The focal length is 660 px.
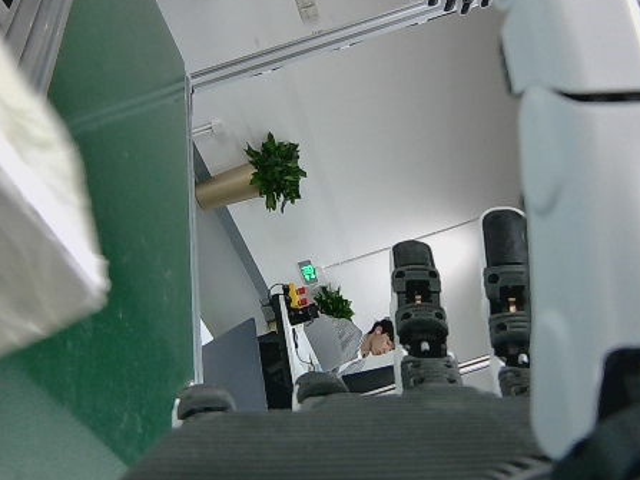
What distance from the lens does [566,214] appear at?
75 mm

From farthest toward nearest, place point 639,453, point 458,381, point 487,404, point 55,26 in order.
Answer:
point 55,26, point 458,381, point 487,404, point 639,453

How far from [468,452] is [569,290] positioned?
0.025 meters

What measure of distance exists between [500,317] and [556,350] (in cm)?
14.3

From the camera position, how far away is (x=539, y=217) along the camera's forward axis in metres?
0.079

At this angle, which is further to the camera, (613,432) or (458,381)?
(458,381)

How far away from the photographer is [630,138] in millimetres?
73

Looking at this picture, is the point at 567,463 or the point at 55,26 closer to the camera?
the point at 567,463

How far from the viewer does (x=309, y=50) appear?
1.393m

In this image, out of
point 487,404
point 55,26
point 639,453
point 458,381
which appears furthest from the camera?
point 55,26

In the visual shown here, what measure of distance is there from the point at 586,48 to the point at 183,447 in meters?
0.071

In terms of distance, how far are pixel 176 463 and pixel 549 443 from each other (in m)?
0.045

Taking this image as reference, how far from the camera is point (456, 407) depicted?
94 mm

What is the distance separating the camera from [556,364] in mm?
74

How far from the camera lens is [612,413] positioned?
6.7 centimetres

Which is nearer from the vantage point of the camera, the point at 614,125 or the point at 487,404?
the point at 614,125

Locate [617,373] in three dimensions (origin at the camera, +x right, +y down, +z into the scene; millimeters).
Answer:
(31, 14, 68)

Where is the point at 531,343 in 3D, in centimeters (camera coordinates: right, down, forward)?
(2.6, 1.3, 8.0)

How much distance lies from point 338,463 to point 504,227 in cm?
16.9

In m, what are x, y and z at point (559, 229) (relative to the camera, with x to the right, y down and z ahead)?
(0.028, -0.001, 0.076)

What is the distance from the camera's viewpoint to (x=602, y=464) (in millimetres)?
66

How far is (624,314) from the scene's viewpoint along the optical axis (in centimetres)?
6.9

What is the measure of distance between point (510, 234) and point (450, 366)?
2.31 inches
